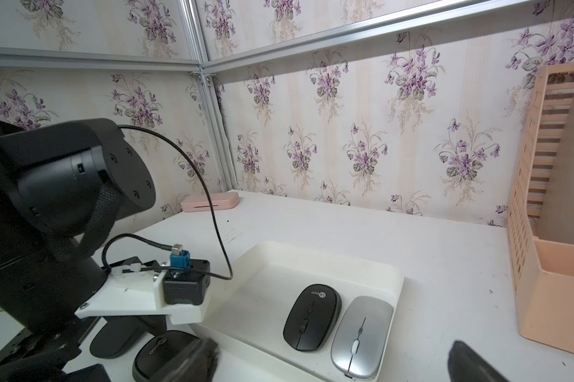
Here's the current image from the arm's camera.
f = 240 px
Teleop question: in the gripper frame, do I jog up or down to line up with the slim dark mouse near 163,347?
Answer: Down.
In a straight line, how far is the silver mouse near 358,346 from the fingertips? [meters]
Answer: Approximately 0.203m.
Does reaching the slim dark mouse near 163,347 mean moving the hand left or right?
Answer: Left.
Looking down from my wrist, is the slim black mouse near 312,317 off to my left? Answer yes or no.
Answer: Yes.
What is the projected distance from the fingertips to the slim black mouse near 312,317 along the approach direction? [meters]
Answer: Approximately 0.160m.
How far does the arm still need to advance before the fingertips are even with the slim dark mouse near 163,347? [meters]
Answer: Approximately 0.136m.
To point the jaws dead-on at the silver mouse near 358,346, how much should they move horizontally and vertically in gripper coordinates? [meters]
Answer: 0.039m to the right; 0.158m down.
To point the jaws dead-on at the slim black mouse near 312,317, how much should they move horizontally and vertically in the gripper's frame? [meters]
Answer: 0.015m to the left; 0.160m down.
